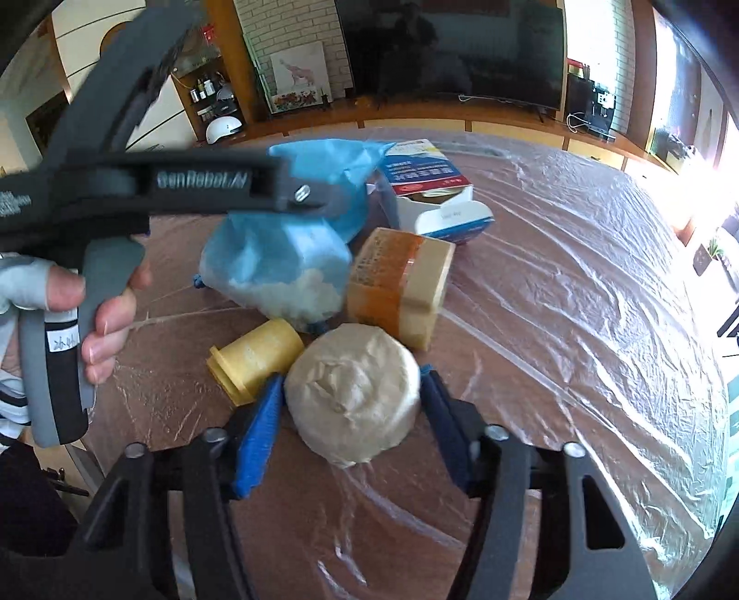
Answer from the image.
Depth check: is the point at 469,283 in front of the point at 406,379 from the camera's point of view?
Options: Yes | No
No
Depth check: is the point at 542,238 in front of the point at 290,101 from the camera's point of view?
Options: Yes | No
Yes
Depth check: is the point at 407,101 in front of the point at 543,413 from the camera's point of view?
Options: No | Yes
No
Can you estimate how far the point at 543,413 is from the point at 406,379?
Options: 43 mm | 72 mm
72 mm
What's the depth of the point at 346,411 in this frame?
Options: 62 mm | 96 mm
96 mm
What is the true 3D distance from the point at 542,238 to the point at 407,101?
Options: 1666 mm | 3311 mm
1666 mm
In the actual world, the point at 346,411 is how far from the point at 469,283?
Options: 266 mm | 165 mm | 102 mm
102 mm
